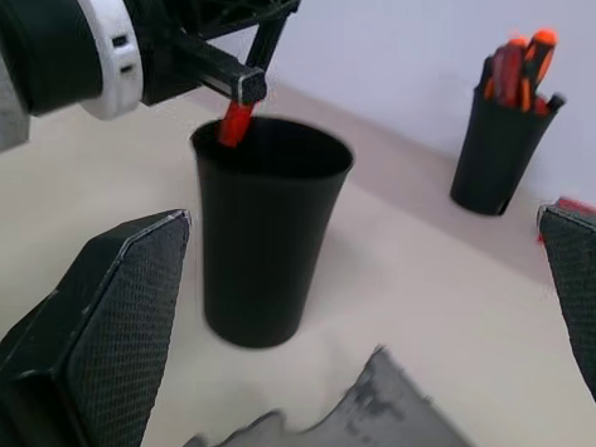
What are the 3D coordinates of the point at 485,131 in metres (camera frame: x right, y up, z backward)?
(0.175, 0.086, -0.455)

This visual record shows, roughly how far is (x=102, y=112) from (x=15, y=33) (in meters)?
0.039

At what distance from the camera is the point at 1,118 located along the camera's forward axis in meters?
0.140

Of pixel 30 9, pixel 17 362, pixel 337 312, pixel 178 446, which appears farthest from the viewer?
pixel 337 312

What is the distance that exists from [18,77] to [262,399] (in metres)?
0.184

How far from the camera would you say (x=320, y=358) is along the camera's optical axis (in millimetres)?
287

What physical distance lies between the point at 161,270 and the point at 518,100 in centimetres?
44.4

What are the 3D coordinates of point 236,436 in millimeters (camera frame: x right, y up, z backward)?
(-24, -84, -201)

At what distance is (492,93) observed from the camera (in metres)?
0.454

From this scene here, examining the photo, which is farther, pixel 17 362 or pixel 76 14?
pixel 76 14

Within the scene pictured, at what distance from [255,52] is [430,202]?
1.001 feet

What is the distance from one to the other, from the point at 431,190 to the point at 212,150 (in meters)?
0.307

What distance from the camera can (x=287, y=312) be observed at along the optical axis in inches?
11.09

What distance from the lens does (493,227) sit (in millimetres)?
463

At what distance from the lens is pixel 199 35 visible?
0.173m

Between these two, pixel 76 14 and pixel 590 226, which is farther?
pixel 76 14

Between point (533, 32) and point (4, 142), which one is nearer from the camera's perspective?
point (4, 142)

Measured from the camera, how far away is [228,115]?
10.13 inches

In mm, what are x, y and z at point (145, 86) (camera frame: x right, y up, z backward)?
(-52, 47, -169)

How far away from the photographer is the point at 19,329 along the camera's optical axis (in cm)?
6.2

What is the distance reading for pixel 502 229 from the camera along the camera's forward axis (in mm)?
460

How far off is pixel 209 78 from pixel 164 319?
10.4 cm

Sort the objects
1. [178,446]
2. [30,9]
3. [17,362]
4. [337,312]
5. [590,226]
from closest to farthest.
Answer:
[17,362], [590,226], [30,9], [178,446], [337,312]
